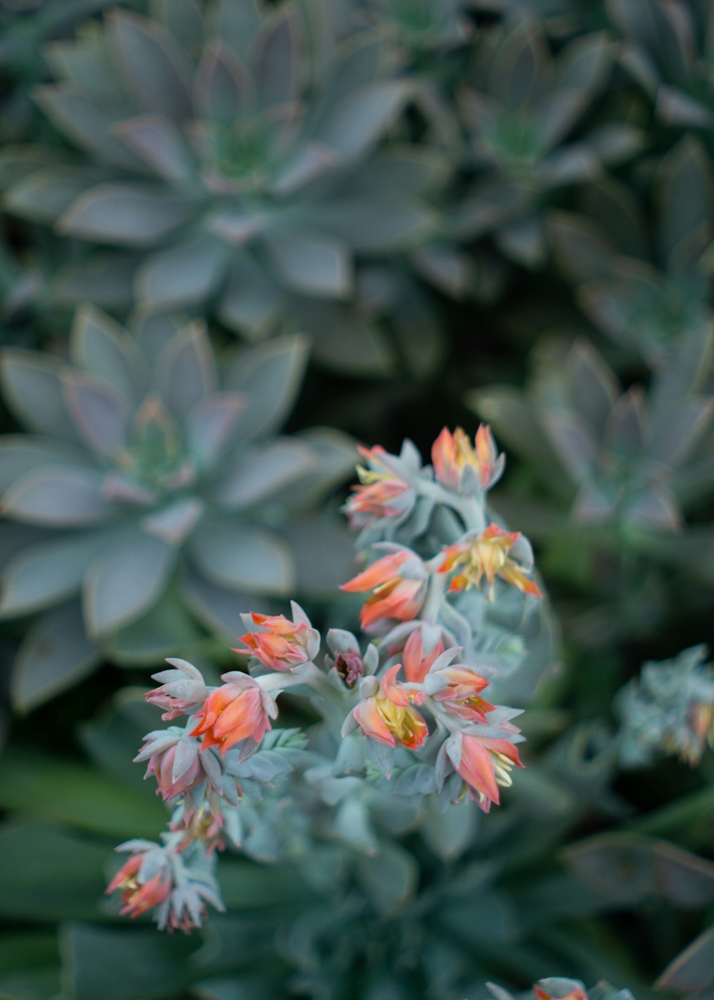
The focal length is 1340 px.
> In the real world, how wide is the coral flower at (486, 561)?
About 0.6 in across.
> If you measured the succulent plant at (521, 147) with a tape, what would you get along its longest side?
I'd guess 3.5 in.
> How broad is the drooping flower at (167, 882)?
I'd say 0.7 in.
